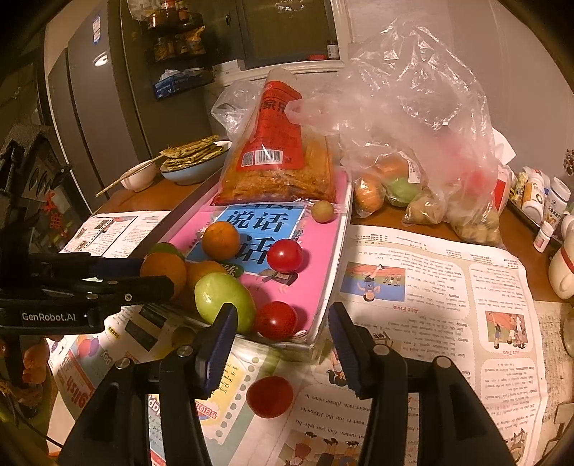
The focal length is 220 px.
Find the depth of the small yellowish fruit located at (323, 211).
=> Close to 24.6 cm.
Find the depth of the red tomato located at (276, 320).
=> Close to 14.3 cm.
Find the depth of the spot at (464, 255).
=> Close to 19.7 cm.
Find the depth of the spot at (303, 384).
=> Close to 13.7 cm.
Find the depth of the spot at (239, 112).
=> Close to 41.2 cm.
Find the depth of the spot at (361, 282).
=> Close to 19.9 cm.
